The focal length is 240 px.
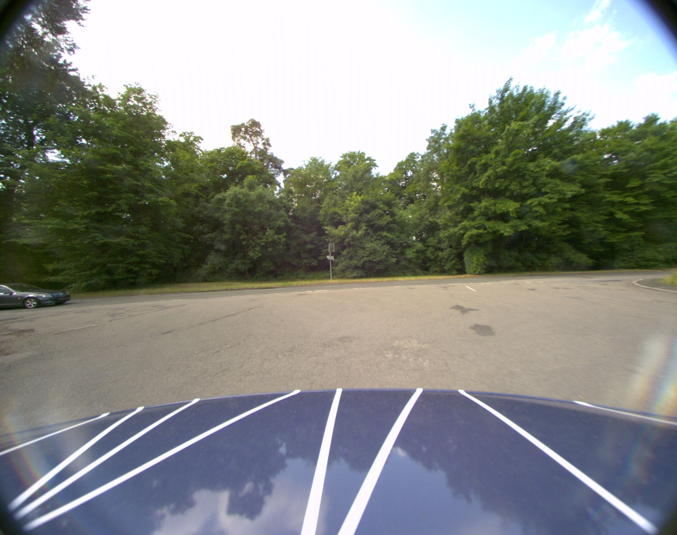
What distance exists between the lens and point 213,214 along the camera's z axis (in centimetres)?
2790

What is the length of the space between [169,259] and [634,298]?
35256mm

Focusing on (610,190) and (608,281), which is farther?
(610,190)

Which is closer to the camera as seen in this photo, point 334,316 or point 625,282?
point 334,316

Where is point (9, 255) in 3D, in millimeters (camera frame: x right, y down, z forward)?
(-30368, -1309, 21857)

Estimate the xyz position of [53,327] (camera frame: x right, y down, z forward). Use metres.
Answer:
(-10.73, 2.16, 8.91)

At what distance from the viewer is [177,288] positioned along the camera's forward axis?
836 inches

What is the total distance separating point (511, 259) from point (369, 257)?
15660 mm

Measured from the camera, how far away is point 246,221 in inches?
1115

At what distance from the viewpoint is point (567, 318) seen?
6.45 m

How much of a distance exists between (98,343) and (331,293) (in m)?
10.3

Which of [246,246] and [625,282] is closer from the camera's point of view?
[625,282]

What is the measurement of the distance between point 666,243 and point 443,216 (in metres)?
24.8

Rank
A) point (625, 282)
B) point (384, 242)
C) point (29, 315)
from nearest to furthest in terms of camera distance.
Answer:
point (29, 315) → point (625, 282) → point (384, 242)

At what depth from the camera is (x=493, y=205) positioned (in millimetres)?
23063

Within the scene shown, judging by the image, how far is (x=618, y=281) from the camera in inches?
690

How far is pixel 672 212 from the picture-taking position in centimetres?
2478

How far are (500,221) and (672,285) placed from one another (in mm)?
12988

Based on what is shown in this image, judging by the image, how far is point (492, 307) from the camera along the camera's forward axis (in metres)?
8.23

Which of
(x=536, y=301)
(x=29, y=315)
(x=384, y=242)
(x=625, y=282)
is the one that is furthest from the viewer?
(x=384, y=242)

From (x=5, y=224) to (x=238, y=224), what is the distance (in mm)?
17171

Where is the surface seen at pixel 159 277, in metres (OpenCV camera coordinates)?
(-21.59, 0.91, 28.50)

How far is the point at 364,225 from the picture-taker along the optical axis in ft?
92.6
